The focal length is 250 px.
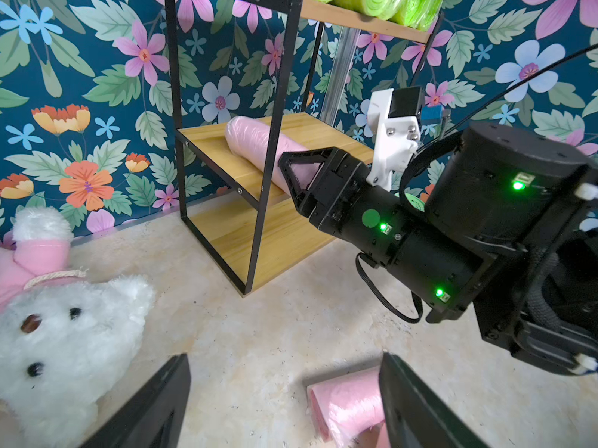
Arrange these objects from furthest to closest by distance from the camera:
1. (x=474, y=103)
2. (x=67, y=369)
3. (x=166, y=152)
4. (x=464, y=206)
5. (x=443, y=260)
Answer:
(x=474, y=103) → (x=166, y=152) → (x=67, y=369) → (x=443, y=260) → (x=464, y=206)

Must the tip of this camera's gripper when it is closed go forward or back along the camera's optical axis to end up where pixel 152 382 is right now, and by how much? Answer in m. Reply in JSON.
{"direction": "back", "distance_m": 0.018}

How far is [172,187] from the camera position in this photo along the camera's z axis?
51.4cm

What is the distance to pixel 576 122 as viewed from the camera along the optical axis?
0.464 m

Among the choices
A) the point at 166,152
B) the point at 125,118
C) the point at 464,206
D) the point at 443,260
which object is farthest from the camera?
the point at 166,152

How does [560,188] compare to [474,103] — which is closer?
[560,188]

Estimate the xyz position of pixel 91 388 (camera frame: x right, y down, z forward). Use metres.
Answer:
(-0.193, 0.143, 0.223)

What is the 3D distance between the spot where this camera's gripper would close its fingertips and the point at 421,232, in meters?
0.123

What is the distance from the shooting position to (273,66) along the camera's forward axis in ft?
1.803

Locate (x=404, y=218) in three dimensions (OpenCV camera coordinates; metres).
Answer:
(0.074, -0.004, 0.181)

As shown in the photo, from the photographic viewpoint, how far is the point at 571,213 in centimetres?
13.3

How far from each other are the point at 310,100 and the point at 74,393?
27.59 inches

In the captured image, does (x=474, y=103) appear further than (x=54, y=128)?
Yes

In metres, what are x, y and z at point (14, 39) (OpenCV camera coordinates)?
(-0.328, -0.199, 0.276)

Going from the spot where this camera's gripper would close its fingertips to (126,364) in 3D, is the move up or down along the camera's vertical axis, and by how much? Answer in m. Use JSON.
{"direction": "down", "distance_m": 0.088}

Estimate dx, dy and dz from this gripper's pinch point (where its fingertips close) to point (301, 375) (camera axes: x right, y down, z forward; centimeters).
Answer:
(0.6, 13.7, 23.6)

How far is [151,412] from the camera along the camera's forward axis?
7.0 cm

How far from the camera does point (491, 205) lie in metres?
0.135

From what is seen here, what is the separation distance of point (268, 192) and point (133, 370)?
255 millimetres

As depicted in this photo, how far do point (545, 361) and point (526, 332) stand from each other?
0.067 feet

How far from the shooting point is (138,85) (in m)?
0.387

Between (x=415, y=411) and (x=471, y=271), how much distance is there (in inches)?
4.37

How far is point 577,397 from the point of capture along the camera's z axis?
1.351 ft

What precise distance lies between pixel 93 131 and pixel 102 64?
0.092m

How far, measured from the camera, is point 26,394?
0.202 m

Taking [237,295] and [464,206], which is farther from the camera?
[237,295]

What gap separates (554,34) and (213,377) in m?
0.734
